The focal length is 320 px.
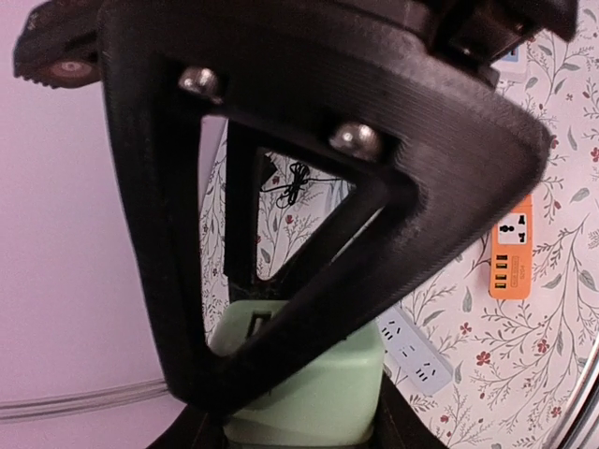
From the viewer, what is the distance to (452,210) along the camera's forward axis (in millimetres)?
40

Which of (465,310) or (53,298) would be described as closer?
(465,310)

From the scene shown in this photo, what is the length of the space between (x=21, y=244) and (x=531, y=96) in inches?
29.99

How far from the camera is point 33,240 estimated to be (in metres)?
0.389

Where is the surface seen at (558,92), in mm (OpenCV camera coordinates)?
(332, -162, 288)

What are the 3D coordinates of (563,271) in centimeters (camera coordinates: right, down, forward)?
(30.9, 6.0, 27.6)

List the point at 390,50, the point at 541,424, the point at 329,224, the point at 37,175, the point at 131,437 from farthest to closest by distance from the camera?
the point at 131,437 → the point at 37,175 → the point at 541,424 → the point at 329,224 → the point at 390,50

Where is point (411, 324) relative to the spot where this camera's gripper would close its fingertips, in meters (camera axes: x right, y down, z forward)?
(0.143, 0.078, 0.276)

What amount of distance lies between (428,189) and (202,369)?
0.056m

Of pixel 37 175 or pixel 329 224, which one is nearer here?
pixel 329 224

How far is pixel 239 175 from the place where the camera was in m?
0.104

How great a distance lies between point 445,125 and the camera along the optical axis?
0.036 meters

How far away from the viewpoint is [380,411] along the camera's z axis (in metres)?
0.070

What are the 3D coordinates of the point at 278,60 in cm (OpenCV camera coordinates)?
(-0.2, -2.0, 3.7)

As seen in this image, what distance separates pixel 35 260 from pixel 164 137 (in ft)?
1.776

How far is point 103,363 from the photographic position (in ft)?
1.738

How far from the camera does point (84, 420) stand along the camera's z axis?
0.454 metres

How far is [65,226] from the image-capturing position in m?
0.431

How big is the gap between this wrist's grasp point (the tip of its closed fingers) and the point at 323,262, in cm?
4.1

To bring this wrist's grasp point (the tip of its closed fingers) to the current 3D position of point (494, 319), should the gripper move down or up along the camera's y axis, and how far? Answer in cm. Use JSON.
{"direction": "down", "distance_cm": 6.7}

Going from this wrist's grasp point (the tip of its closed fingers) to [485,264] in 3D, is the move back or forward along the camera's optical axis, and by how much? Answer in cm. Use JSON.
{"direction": "forward", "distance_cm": 24.3}

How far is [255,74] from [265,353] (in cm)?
4.7

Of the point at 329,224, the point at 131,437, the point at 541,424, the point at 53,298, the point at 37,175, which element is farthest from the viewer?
the point at 131,437

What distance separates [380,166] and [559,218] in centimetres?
38.3

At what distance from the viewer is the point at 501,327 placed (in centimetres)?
31.3

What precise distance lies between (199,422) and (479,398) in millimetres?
395

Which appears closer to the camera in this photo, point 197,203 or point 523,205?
point 197,203
